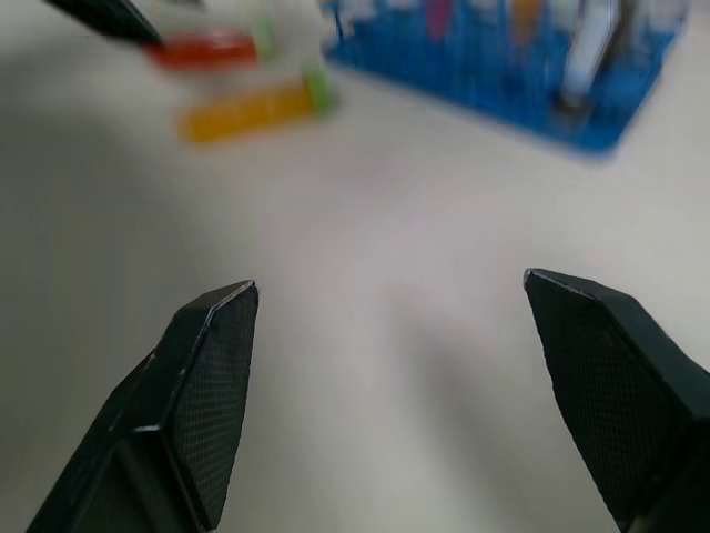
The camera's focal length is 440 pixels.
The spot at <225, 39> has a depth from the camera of 14 inches.
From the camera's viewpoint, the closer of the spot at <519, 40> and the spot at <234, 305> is the spot at <234, 305>.
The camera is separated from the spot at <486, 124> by 12 inches.
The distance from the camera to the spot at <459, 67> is 12 inches.
